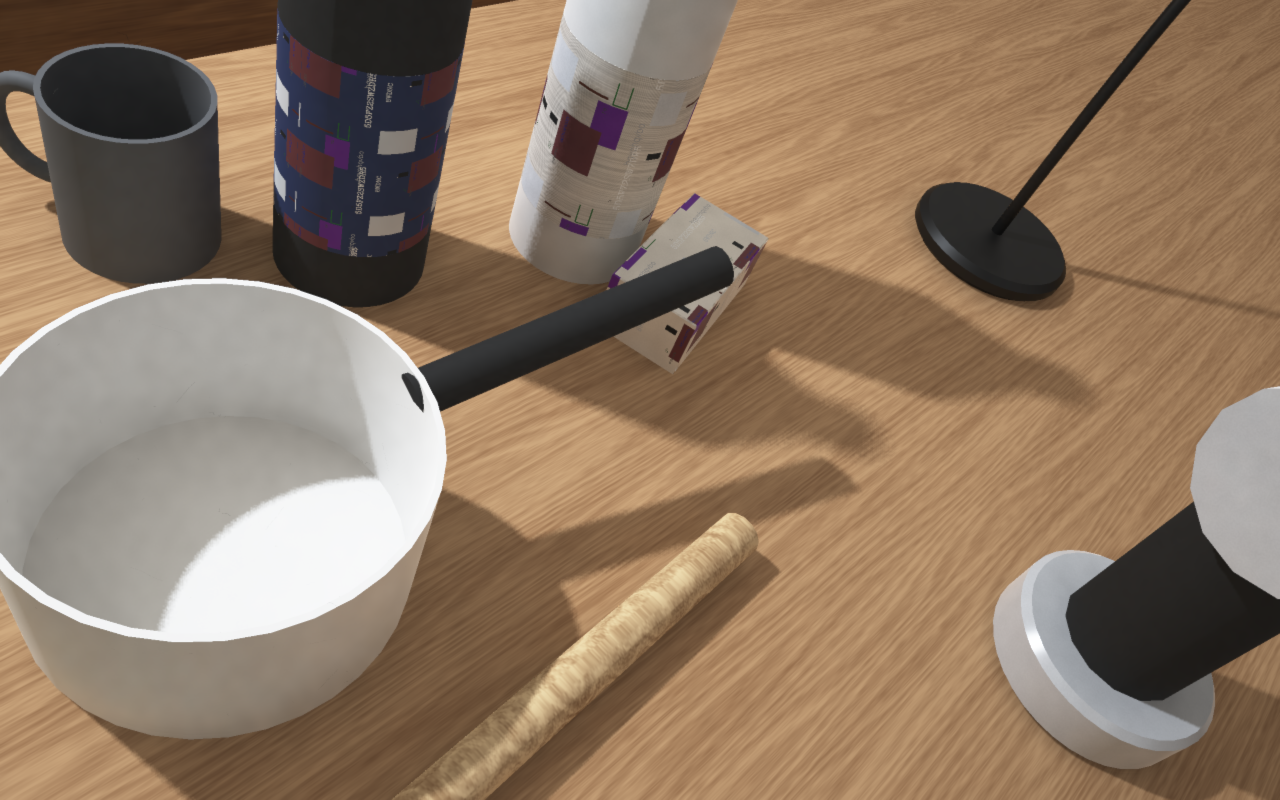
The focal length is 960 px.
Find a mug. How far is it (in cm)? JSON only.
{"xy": [126, 183], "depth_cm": 47.1}
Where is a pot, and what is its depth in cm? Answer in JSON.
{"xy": [241, 487], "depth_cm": 45.9}
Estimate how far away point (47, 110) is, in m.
0.452
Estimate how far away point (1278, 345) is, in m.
0.845
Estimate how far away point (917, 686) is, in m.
0.508
